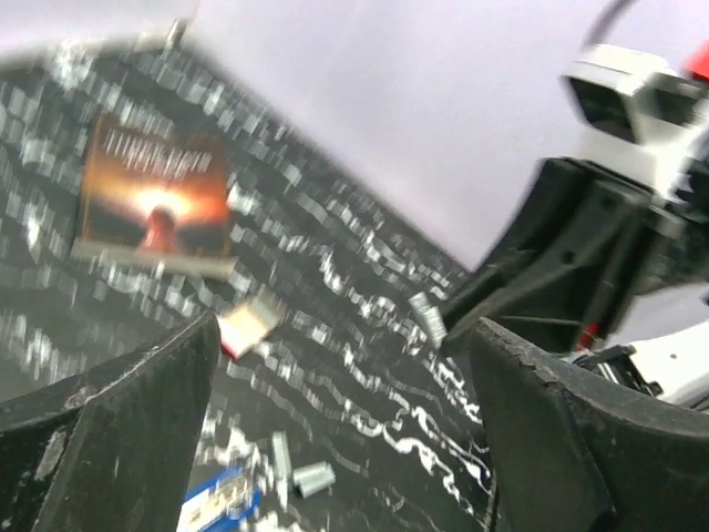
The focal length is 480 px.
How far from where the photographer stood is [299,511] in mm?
369

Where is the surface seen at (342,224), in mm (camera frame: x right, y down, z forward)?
(-17, -58, 674)

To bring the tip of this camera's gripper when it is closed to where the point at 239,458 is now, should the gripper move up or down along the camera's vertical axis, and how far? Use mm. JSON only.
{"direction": "down", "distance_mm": 132}

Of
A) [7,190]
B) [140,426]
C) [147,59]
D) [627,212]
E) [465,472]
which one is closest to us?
[140,426]

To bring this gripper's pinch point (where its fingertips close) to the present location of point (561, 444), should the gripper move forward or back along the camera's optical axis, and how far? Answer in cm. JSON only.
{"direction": "back", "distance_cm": 6.6}

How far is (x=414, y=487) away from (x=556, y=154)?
513 millimetres

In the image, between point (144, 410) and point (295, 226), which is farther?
point (295, 226)

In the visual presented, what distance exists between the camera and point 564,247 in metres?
0.250

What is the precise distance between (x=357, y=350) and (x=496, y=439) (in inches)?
15.99

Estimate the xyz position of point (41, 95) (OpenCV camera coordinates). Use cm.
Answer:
(-34.6, -18.8, 52.1)

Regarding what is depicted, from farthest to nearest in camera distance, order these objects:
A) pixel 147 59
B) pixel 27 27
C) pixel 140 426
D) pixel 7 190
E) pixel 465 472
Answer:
pixel 147 59
pixel 27 27
pixel 465 472
pixel 7 190
pixel 140 426

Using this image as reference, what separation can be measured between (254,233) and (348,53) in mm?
364

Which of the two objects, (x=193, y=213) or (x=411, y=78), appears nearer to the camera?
(x=193, y=213)

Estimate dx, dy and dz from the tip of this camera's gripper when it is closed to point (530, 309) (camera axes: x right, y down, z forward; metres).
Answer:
(0.099, 0.005, 0.110)

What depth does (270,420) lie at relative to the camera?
408 mm

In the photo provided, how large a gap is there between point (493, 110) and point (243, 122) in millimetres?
372

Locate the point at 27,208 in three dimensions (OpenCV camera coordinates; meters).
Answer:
(-0.290, -0.051, 0.417)

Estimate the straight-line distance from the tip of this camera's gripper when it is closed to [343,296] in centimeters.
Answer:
42.2

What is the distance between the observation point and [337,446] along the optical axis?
0.426 metres

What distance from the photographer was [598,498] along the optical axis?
0.071 m

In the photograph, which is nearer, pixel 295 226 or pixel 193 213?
pixel 193 213

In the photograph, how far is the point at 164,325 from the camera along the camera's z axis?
16.31 inches

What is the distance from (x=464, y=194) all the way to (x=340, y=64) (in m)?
0.286

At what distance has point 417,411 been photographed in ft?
1.671

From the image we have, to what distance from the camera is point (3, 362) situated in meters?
0.325

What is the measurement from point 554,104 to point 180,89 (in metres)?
0.534

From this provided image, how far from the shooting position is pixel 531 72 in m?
0.672
